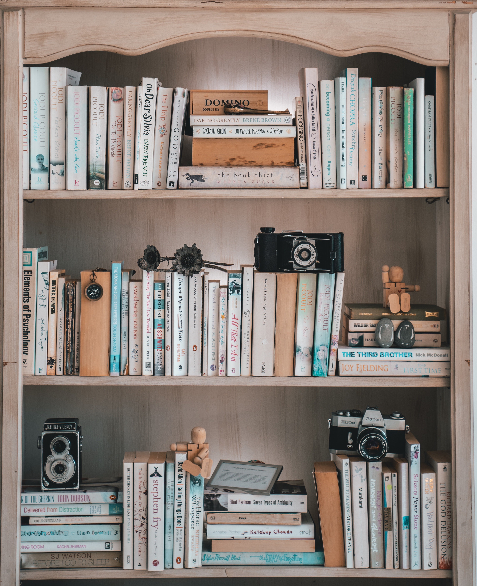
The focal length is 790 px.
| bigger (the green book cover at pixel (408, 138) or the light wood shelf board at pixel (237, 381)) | light wood shelf board |
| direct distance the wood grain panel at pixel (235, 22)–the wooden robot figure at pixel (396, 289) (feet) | 2 |
